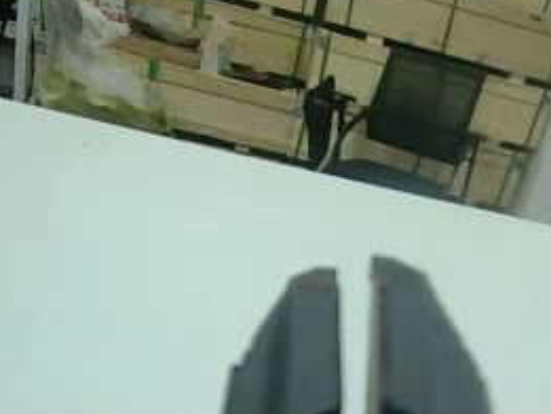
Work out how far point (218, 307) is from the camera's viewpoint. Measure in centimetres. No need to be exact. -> 34cm
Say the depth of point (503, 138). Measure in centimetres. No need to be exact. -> 290cm
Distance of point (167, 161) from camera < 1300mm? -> Yes
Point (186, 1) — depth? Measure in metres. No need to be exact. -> 3.07m
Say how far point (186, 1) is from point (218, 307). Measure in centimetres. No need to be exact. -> 291cm
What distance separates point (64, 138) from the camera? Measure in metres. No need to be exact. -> 0.61m
